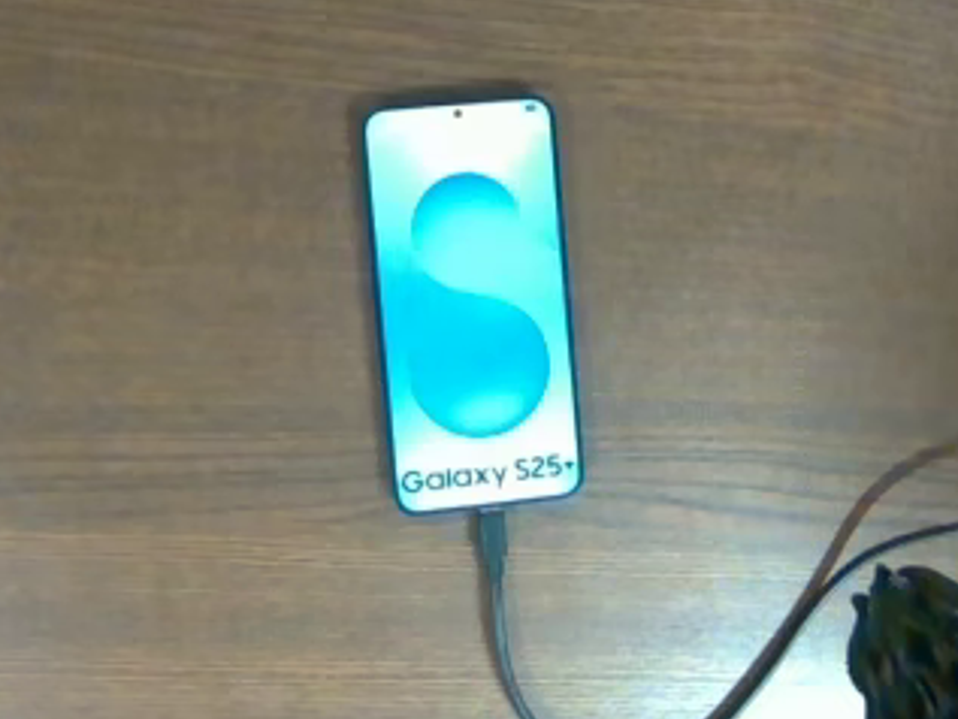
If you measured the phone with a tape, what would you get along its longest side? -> ~0.16 meters
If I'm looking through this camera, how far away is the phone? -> ~0.38 meters
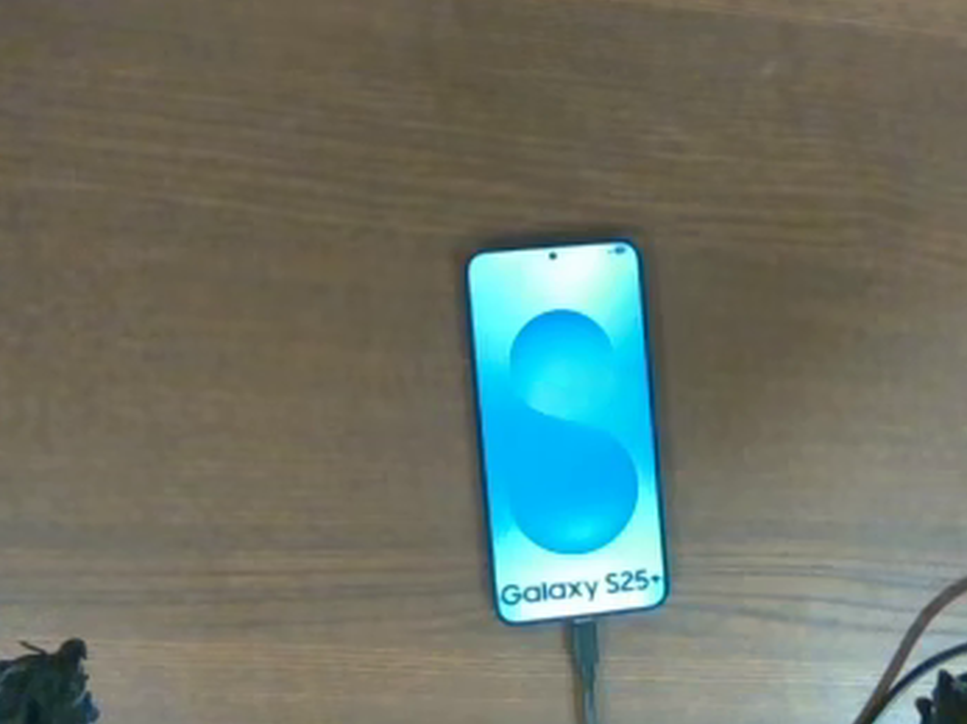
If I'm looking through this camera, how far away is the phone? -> ~0.38 meters
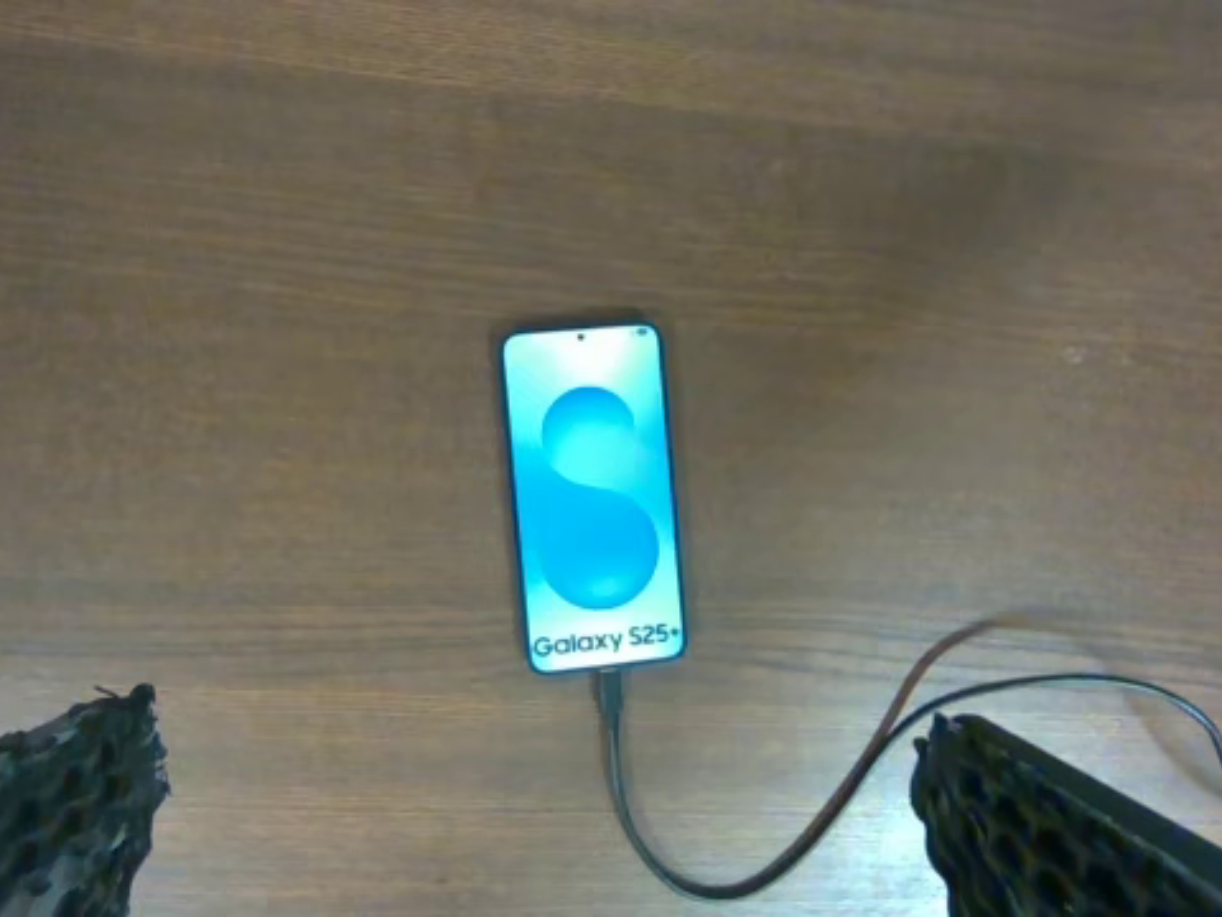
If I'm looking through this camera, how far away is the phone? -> ~0.38 meters
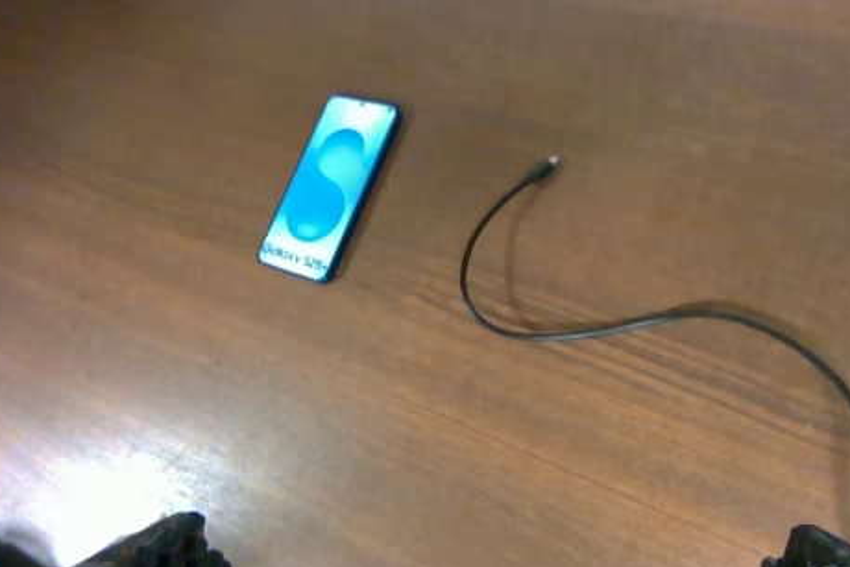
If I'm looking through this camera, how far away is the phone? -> ~0.49 meters
